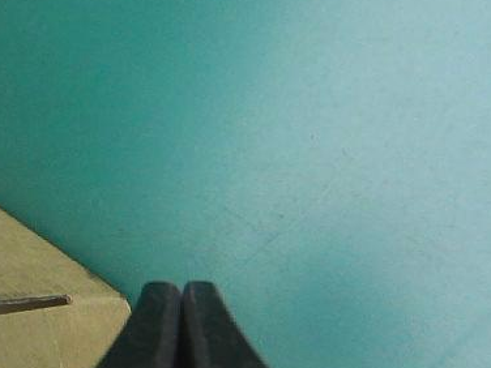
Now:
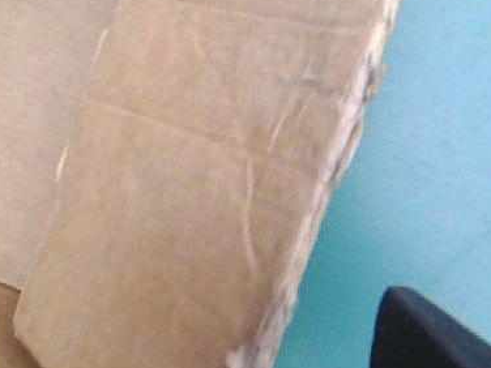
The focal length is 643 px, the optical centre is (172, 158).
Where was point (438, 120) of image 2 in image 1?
[447, 205]
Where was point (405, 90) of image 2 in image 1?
[416, 177]
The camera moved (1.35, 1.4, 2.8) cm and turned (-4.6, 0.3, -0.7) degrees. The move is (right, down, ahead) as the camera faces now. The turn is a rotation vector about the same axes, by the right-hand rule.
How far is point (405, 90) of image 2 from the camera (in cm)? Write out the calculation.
Same point in image 1: (416, 177)
Lens distortion: small
Without the rotation = (416, 177) rotated by (4.6, -0.3, 0.7) degrees = (412, 128)
Parallax in y = 128 - 90 = 38 px
Pixels from centre = 128 - 158 = -30 px
Depth = (focal length × move down - pixels from centre × move ahead) / parallax = (643 × 1.4 - (-30) × 2.8) / 38 = (900.2 - (-84)) / 38 = 984.2 / 38 = 25.9 cm
